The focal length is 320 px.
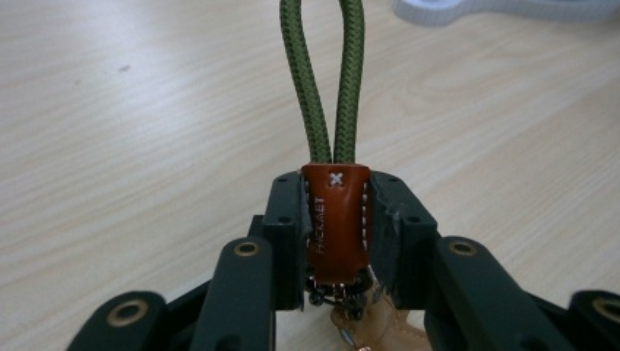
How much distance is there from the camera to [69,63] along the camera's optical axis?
0.820ft

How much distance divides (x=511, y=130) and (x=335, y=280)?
187 millimetres

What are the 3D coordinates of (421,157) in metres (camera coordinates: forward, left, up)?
(0.198, -0.070, 0.012)

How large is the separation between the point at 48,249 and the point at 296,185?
0.151 metres

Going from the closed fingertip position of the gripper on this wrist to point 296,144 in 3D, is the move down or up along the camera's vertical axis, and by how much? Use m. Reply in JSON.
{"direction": "up", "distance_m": 0.028}

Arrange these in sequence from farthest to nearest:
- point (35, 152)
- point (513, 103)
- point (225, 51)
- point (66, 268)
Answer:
point (225, 51), point (513, 103), point (35, 152), point (66, 268)

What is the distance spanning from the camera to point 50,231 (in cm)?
16.5

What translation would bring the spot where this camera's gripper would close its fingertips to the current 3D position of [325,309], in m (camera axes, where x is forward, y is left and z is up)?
(0.031, 0.003, -0.054)

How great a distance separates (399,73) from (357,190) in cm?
18.7

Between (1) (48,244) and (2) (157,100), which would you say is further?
(2) (157,100)

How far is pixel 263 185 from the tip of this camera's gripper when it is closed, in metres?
0.080

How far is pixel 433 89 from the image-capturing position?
0.775 feet

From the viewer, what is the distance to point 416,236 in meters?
0.071

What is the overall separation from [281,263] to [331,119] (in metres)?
0.157

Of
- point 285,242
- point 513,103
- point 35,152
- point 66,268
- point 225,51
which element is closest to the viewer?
point 285,242

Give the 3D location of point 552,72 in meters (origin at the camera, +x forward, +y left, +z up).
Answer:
(0.251, -0.193, 0.082)

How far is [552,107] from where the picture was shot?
8.92 inches

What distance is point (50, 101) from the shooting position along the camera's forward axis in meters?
0.224

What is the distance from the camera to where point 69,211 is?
17.2cm

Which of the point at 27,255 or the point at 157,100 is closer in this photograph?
the point at 27,255

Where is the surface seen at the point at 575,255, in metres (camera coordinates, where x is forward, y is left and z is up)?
(0.161, -0.136, -0.041)

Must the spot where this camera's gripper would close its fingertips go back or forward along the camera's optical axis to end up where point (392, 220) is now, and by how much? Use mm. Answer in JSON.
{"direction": "back", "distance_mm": 39}

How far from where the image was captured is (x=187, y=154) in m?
0.197

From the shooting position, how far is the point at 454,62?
25.7 centimetres

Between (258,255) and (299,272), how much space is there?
0.043 ft

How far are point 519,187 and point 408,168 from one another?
0.213ft

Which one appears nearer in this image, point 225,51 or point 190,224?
point 190,224
